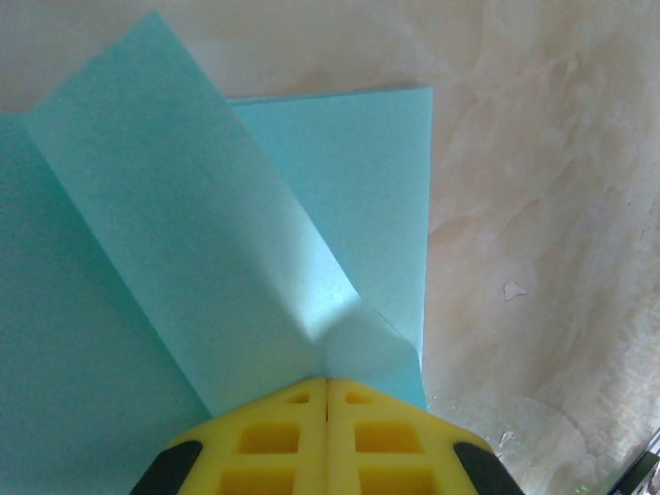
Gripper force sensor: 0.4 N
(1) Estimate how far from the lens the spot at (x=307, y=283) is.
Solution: Close to 81 millimeters.
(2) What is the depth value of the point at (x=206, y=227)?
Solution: I'd say 66 millimeters.
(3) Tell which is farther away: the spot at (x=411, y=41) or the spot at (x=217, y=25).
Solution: I'd go with the spot at (x=411, y=41).
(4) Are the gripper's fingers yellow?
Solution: Yes, they are
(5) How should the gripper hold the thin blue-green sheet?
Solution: Gently, to avoid creasing it
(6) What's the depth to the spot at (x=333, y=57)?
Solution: Roughly 73 millimeters.
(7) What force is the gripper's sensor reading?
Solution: 0.4 N
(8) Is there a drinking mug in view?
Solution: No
